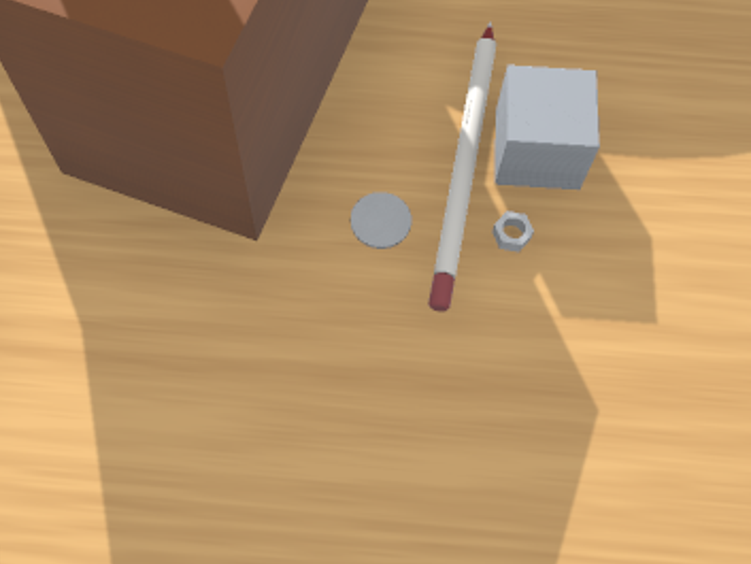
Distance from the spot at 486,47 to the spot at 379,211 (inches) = 3.3
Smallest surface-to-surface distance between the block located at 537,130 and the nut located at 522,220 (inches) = 0.6
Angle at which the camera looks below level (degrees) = 67
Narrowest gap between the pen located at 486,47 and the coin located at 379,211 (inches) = 0.5
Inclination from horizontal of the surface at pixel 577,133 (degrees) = 1
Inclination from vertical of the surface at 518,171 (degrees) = 0
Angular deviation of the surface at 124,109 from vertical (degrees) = 0
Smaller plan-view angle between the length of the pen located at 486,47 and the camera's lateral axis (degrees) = 79
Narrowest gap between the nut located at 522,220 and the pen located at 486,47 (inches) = 0.4
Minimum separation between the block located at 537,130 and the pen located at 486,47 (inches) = 0.2
